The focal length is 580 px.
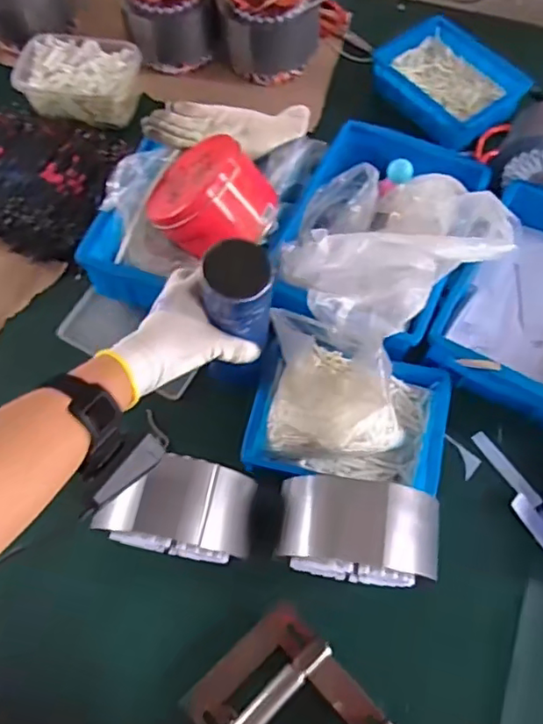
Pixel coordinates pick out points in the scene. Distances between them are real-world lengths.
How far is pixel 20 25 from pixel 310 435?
0.82 m

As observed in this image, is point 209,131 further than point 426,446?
Yes

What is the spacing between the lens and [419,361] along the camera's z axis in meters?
0.69

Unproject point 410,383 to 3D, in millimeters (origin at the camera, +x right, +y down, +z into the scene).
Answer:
(158, 24, 667)

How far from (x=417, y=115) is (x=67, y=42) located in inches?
21.08

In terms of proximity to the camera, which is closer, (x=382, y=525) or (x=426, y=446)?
(x=382, y=525)

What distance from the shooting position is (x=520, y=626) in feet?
2.05

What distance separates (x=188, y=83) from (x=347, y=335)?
573 millimetres

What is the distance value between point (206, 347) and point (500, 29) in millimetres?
931

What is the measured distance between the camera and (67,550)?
24.68 inches

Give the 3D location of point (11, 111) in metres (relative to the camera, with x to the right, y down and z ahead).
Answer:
(-0.398, -0.383, 0.892)

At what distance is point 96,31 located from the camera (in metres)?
1.01

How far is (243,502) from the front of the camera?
556 mm

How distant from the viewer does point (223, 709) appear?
0.55 meters

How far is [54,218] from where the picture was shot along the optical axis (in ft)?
2.52

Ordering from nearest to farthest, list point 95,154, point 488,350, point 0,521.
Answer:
point 0,521
point 488,350
point 95,154

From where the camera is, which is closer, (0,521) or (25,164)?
(0,521)

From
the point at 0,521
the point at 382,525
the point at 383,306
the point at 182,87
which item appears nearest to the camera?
the point at 0,521

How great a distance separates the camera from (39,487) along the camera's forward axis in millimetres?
387

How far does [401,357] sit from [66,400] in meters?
0.41

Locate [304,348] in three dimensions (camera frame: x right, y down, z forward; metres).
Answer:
(0.036, -0.014, 0.632)

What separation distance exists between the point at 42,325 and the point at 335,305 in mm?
384

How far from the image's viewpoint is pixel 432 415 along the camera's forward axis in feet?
2.12
